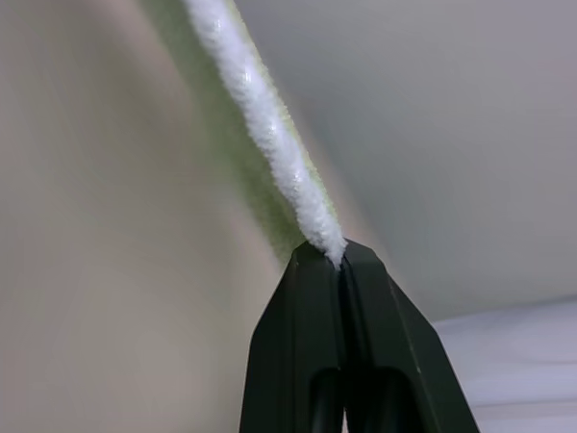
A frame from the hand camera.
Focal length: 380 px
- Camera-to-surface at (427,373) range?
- 6.0 centimetres, roughly.
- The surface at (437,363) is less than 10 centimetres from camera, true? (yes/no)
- yes
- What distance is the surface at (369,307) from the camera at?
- I'd say 6.7 centimetres.
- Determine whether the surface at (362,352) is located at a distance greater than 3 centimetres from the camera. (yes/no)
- yes
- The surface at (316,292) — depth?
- I'd say 6.9 centimetres.
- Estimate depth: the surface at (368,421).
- That's 6.2 centimetres.
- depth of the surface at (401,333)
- Roughly 6.4 centimetres.
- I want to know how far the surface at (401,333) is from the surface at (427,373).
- It comes to 0.7 centimetres.
